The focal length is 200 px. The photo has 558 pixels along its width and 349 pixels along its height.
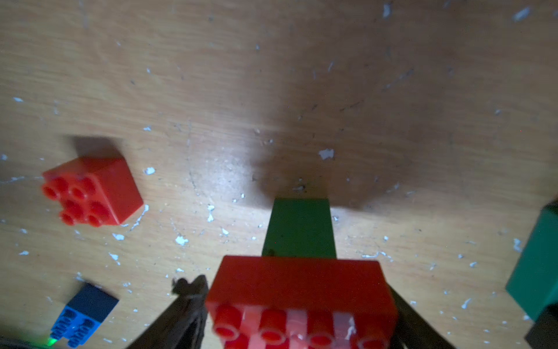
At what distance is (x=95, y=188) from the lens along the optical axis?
10.3cm

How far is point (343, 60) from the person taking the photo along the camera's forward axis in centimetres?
8.1

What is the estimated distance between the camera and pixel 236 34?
0.264 feet

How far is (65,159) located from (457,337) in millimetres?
302

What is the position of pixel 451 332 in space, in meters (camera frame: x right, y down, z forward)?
(0.132, 0.116, 0.152)

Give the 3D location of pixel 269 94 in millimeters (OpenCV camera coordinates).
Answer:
(-6, -33, 89)

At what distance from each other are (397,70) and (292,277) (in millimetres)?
86

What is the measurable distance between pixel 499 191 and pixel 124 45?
19.0 centimetres

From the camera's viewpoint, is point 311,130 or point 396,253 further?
point 396,253

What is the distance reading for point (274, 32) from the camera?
0.259ft

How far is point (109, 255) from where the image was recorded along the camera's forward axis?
157mm

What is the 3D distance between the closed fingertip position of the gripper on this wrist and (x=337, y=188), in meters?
0.05

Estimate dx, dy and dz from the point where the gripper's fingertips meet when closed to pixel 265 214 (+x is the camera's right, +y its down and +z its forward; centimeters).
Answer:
(-1.1, -2.7, 2.5)

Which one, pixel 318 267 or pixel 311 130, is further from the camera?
pixel 311 130

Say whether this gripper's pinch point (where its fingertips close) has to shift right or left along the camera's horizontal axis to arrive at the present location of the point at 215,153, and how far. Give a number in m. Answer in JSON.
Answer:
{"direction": "left", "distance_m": 0.037}

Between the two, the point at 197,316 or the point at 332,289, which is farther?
the point at 197,316

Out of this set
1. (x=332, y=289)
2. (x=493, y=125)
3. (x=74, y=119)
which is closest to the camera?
(x=332, y=289)

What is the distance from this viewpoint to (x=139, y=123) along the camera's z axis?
10.3 centimetres

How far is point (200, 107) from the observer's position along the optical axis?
0.313 feet

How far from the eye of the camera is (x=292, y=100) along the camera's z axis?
0.293 ft

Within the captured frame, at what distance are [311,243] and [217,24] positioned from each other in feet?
0.31

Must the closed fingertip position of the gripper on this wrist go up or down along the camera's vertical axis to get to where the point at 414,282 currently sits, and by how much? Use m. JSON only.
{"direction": "down", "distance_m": 0.018}

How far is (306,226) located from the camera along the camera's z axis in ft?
0.31

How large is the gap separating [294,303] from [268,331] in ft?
0.04

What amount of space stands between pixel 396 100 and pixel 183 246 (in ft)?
0.51

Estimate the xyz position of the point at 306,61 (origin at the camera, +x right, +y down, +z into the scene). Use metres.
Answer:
(0.010, -0.044, 0.082)

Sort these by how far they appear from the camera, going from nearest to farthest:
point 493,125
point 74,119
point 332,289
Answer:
point 332,289
point 493,125
point 74,119
